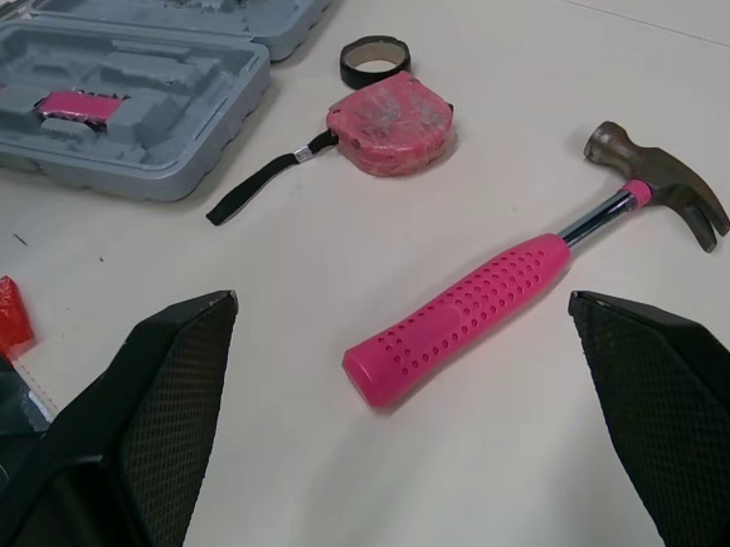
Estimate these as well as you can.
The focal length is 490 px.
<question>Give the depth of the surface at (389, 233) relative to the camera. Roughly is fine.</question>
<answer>0.22 metres</answer>
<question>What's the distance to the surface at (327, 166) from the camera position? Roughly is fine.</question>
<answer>0.24 metres</answer>
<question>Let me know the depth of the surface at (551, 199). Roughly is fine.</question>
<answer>0.22 metres</answer>
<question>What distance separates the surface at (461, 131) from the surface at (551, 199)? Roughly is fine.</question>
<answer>0.06 metres</answer>
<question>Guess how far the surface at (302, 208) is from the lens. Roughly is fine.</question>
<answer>0.23 metres</answer>
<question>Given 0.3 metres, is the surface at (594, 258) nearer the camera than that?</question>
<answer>yes</answer>
